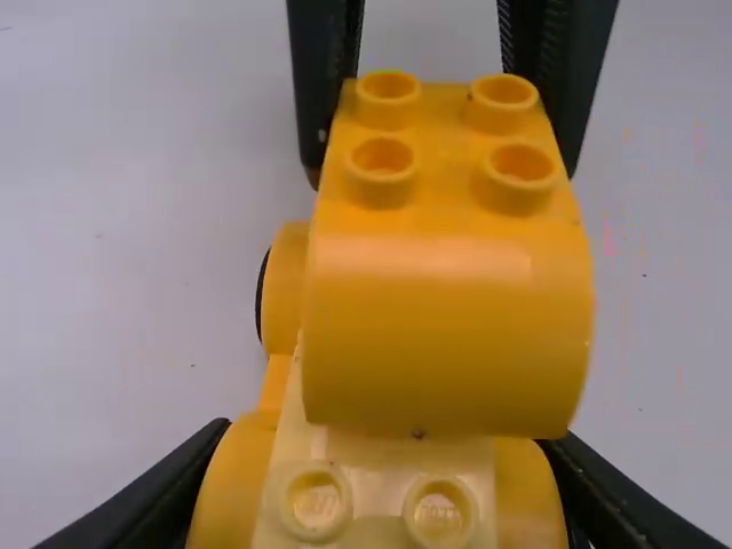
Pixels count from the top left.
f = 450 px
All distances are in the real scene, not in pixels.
| the spot at [85, 137]–the spot at [629, 364] distance | 0.20 metres |
| the spot at [548, 456]–the spot at [610, 47] distance | 0.20 metres |
| the spot at [259, 469]–the spot at [57, 201] distance | 0.13 metres |
| viewer distance to the spot at [610, 47] | 0.20 metres |
| closer to viewer the spot at [85, 137] vs the spot at [259, 469] | the spot at [259, 469] |
| depth order the spot at [629, 364] vs the spot at [57, 201] - farther | the spot at [57, 201] |
